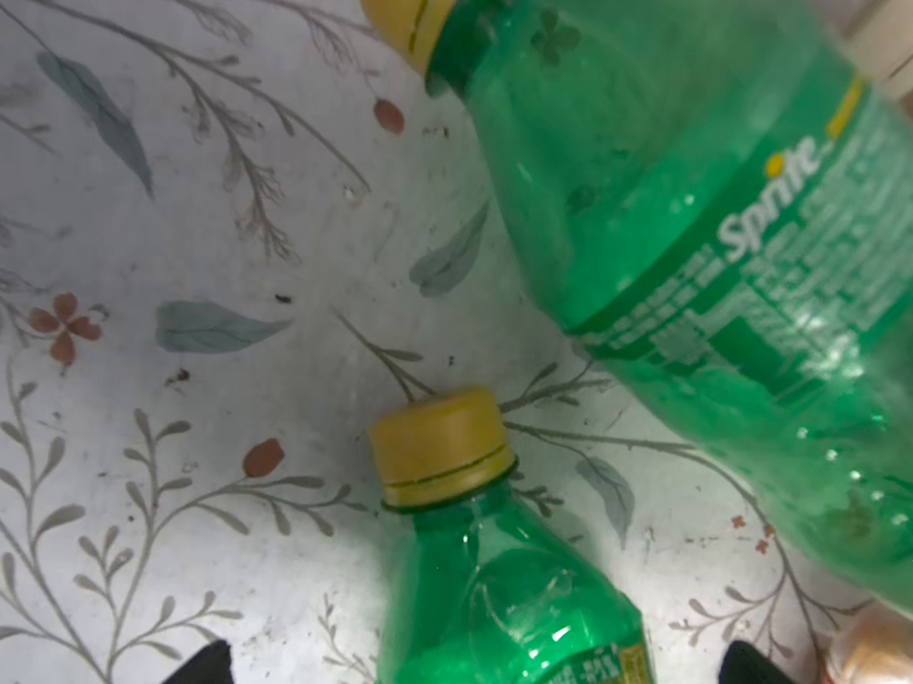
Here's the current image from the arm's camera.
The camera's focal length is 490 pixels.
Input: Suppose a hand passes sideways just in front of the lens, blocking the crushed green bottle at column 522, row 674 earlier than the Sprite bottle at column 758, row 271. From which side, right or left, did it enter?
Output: left
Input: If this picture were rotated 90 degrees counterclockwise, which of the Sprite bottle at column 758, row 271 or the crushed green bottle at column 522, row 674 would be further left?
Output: the Sprite bottle
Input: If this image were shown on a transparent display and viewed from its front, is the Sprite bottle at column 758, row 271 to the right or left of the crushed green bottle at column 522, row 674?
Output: right
